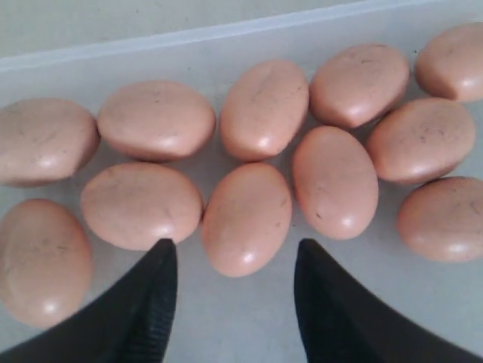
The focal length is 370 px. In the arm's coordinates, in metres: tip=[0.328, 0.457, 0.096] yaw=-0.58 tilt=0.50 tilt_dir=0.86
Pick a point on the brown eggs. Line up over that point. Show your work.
Brown eggs: pixel (247, 219)
Going straight down, the gripper lands at: (229, 253)
Gap right in the picture ≈ 0.008 m
Gap up in the picture ≈ 0.015 m
Picture right, in the arm's axes = (cos(yaw), sin(yaw)) = (cos(-0.58), sin(-0.58)) = (0.836, -0.548)
Picture up, in the arm's axes = (-sin(yaw), cos(yaw)) = (0.548, 0.836)
Move = gap right × picture right + gap up × picture up = 0.008 × (0.836, -0.548) + 0.015 × (0.548, 0.836) = (0.015, 0.008) m
Goal = tip + move = (0.328, 0.457) + (0.015, 0.008) = (0.343, 0.465) m
Length of the move = √(0.015² + 0.008²) = 0.017 m
Lined up to begin with (within 0.02 m)? 0.017 < 0.02, so yes
